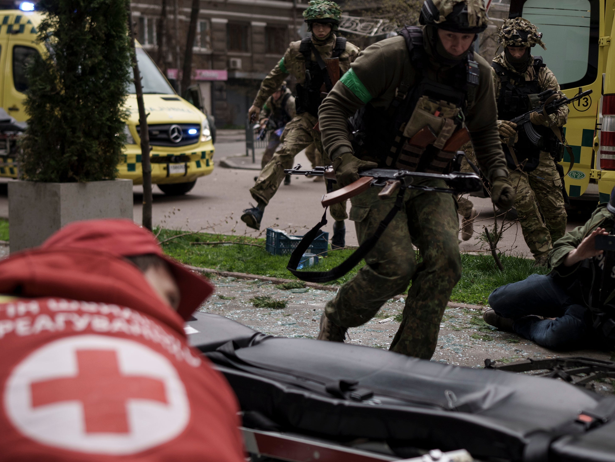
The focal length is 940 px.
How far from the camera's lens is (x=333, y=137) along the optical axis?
4.43 m

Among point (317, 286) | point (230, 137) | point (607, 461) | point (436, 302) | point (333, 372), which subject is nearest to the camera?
point (607, 461)

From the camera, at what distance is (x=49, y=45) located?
24.5 ft

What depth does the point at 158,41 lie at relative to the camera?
111ft

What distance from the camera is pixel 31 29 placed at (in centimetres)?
1401

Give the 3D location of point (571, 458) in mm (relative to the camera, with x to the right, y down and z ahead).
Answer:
(589, 507, 2090)

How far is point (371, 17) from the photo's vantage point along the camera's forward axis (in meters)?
28.4

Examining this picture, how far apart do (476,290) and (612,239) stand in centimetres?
209

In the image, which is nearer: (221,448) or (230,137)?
(221,448)

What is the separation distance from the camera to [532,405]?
8.00 ft

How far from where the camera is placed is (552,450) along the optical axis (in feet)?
6.97

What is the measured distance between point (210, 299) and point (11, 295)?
501 centimetres

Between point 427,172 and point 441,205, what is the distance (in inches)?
6.7

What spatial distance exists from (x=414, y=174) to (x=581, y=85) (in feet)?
22.8

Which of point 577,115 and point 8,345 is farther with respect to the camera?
point 577,115

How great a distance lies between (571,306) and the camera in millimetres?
5268

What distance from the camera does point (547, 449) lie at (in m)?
2.11

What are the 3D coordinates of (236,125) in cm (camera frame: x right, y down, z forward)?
(-409, -601, 5381)

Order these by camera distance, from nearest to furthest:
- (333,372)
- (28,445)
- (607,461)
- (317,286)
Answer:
1. (28,445)
2. (607,461)
3. (333,372)
4. (317,286)

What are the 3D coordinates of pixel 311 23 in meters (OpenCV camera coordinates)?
(0.03, -1.80, 8.20)

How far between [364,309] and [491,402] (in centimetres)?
197

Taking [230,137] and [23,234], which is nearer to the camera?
[23,234]

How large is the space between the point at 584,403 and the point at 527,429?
0.26 metres
